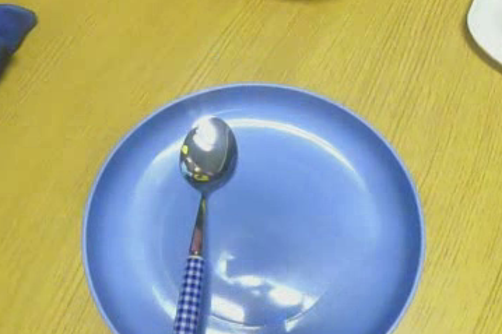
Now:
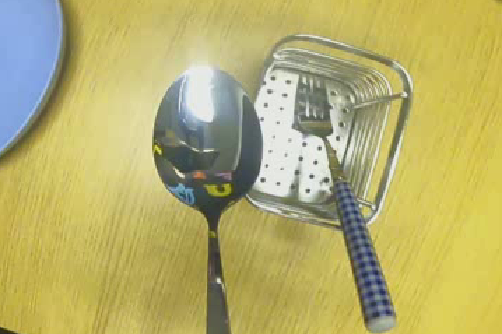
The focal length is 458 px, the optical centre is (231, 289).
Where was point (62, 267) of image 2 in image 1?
out of view
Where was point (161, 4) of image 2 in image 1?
[492, 230]
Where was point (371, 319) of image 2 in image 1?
out of view
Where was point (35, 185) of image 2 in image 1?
out of view
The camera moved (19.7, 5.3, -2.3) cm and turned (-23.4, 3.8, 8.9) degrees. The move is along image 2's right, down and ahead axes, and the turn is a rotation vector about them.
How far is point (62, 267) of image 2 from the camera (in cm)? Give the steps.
In image 1: out of view, so can't triangulate
Depth by eye ≈ 33.4 cm
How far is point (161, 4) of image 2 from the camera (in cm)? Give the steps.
In image 1: (492, 230)
Lens distortion: too large to triangulate
Depth by eye ≈ 26.8 cm
